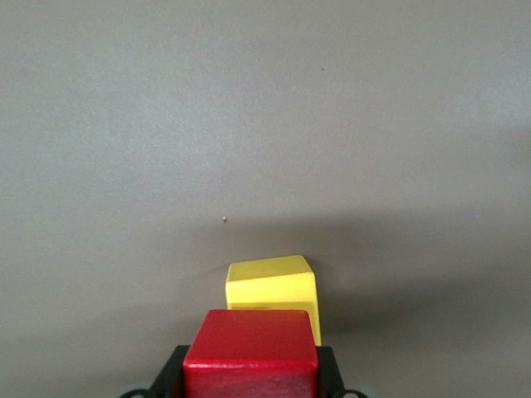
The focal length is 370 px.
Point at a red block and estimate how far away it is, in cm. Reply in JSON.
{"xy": [251, 373], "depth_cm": 13.3}
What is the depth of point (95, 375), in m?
0.243
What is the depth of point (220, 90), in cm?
22.0
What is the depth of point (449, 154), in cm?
23.6
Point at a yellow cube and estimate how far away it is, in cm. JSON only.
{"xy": [272, 283], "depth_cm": 18.5}
